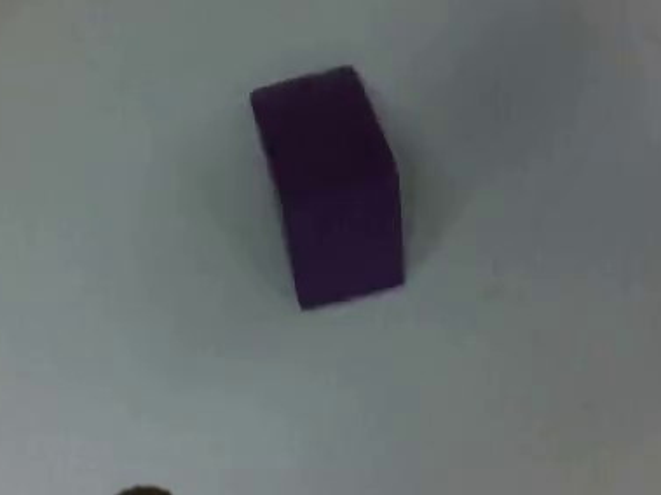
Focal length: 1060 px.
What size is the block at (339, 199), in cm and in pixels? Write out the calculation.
Real span ≈ 6.1 cm
Edge pixels: (309, 73), (362, 295)
Span in the image = √((362 - 309)² + (295 - 73)²) = 228 px
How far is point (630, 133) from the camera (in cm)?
28.8
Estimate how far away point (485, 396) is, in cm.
28.7
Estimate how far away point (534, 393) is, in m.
0.29
